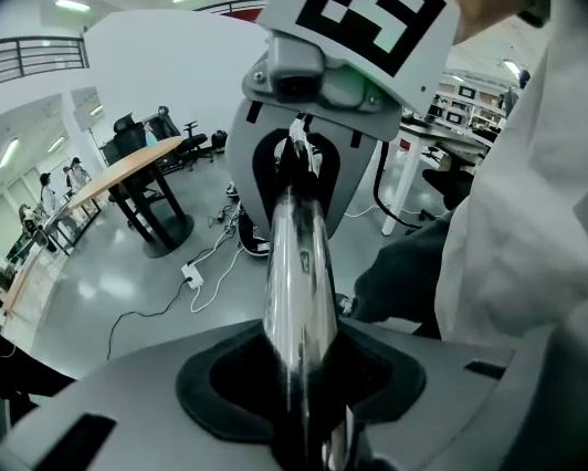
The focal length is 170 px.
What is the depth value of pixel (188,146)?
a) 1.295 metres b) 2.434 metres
b)
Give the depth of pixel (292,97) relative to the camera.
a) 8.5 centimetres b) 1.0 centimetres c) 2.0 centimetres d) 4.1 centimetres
a)
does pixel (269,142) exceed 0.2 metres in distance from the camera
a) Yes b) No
b)
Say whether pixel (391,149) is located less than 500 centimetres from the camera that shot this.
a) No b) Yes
b)
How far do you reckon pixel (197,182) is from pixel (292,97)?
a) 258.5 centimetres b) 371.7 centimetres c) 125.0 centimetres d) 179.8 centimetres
a)
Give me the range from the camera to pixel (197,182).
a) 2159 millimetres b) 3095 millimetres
a)
